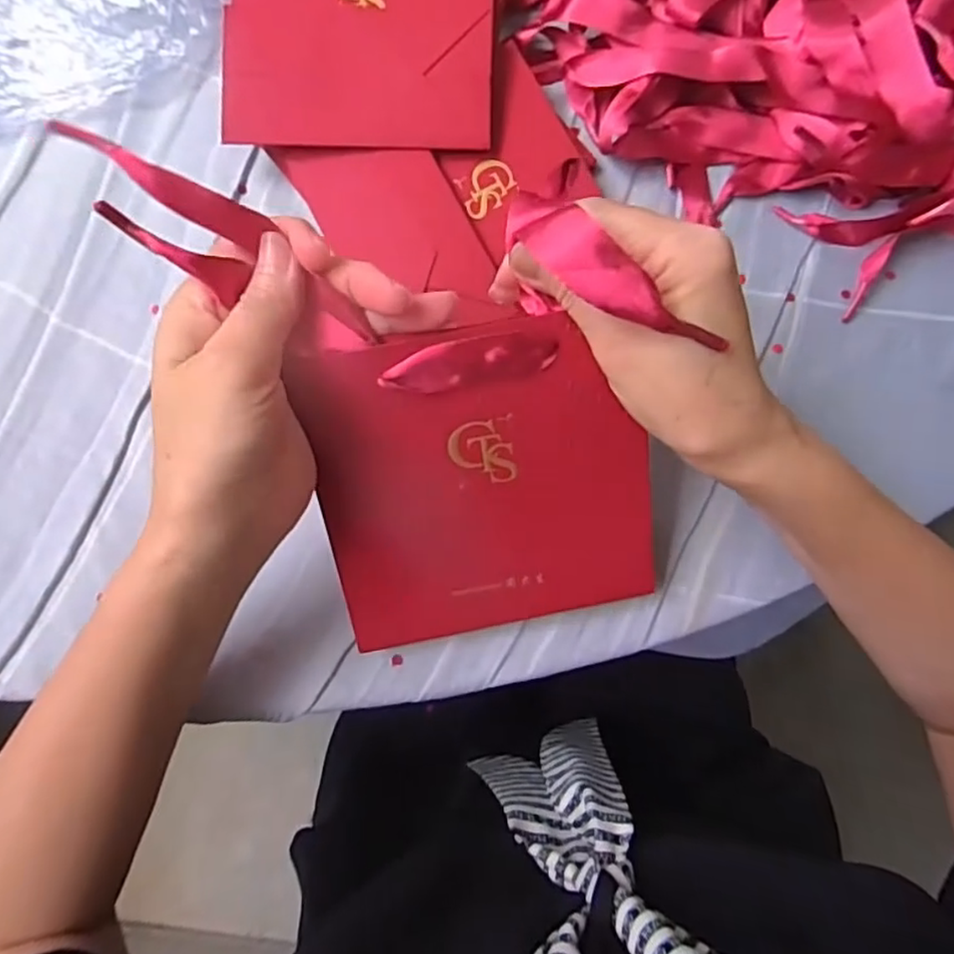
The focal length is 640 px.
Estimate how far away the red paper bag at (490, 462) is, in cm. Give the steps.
Endpoints: (320, 506), (646, 436)
Real size ~ 13.9 cm
Size in pixels = sqrt((646 - 320)**2 + (506 - 436)**2) = 333 px
Depth = focal length * real size / size in pixels = 640 * 13.9 / 333 = 26.7 cm
